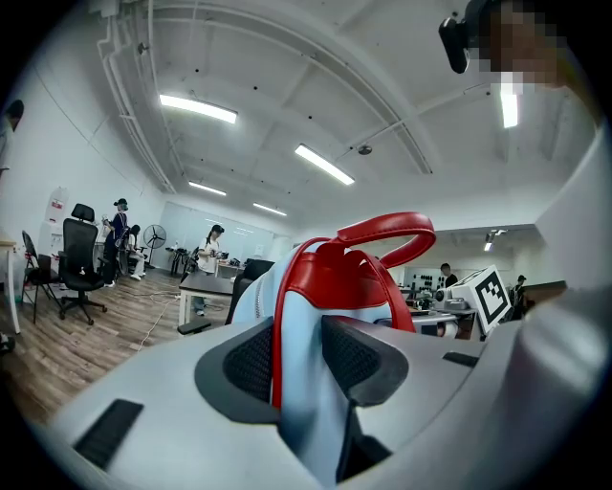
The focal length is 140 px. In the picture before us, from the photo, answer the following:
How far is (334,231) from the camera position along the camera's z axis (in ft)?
15.589

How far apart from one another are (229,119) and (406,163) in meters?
3.424

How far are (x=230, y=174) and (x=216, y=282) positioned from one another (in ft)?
14.063

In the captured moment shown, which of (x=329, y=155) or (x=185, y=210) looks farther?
(x=185, y=210)

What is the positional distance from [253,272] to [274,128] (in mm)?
3034

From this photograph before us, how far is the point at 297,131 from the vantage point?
254.9 cm

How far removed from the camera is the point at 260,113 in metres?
2.142

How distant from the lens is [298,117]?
2163mm

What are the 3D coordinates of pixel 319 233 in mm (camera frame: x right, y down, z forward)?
(557, -442, 5363)

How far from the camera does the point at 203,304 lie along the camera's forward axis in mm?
2183

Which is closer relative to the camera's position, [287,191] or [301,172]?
[301,172]

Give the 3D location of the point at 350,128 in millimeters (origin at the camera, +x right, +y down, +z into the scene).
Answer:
(849, -2172, 2200)

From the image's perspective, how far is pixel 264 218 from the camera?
606.8 cm

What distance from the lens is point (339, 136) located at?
2444 mm

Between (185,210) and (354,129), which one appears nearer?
(354,129)

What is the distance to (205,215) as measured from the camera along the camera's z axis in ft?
15.780

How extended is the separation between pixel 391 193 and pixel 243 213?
532.8cm

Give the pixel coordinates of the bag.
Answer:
(330, 282)
